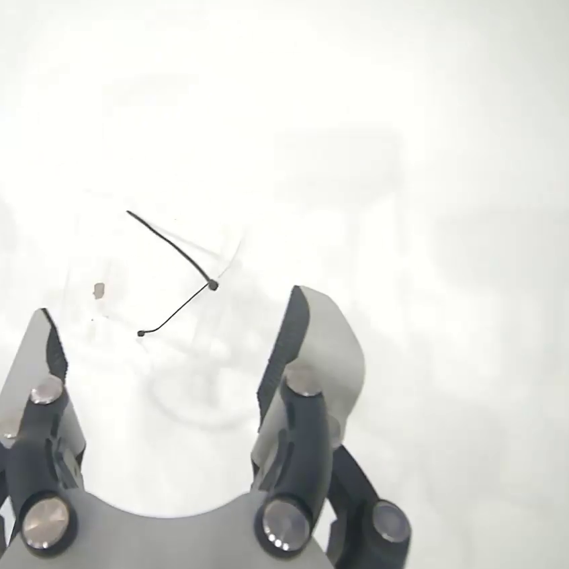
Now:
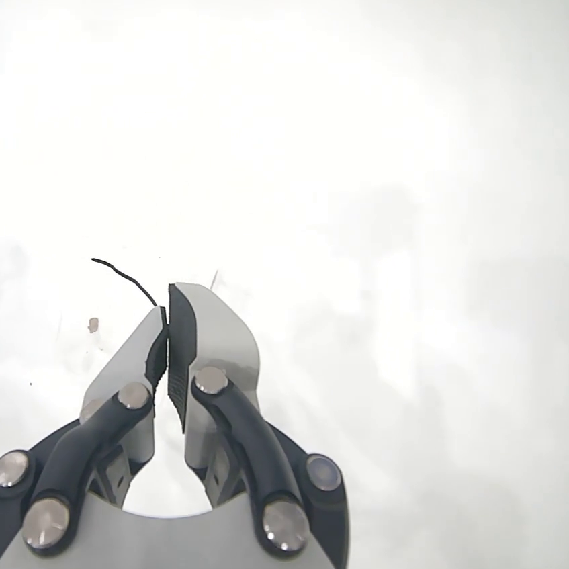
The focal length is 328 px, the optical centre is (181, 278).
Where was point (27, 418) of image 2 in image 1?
hidden
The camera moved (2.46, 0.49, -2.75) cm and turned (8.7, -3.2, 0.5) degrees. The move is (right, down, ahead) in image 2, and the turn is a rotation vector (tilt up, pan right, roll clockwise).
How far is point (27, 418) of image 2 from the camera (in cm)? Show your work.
Same point in image 1: hidden, so can't triangulate
Estimated depth ≈ 29.9 cm
